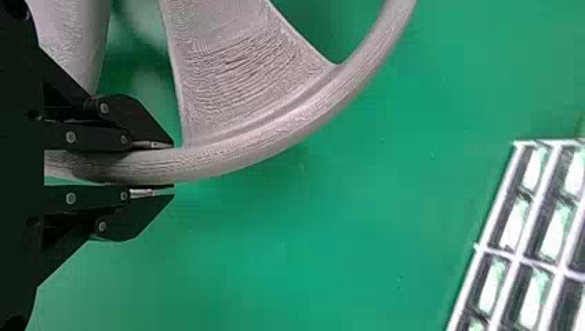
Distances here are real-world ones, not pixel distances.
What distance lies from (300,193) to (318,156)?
0.136ft

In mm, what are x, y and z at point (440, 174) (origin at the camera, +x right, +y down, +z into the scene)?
(182, 8, 368)

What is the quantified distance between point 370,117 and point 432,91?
0.099 metres

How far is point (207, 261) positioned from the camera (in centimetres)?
25.5

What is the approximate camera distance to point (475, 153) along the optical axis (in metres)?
0.393

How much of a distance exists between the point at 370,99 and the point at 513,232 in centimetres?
24.8

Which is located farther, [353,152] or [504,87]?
[504,87]

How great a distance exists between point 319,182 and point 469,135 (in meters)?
0.230

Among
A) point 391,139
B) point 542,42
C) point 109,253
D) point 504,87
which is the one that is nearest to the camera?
point 109,253

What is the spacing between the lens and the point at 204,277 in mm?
255

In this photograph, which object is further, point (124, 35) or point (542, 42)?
point (542, 42)

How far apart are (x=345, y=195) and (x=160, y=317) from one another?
201 millimetres

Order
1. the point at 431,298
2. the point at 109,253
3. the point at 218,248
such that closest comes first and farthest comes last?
the point at 109,253, the point at 218,248, the point at 431,298

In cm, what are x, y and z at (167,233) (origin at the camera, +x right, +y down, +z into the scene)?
(-10.2, 5.3, 24.1)

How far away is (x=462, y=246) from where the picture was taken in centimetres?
38.9

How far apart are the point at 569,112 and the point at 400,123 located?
0.359m

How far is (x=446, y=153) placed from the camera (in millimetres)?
371

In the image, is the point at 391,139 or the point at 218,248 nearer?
the point at 218,248

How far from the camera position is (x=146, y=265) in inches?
9.25

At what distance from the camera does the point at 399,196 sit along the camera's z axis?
342 mm

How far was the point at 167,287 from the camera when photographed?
0.242 meters

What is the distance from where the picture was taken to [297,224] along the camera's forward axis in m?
0.291

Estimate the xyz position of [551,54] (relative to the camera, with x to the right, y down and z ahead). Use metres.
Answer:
(0.396, -0.176, 0.454)
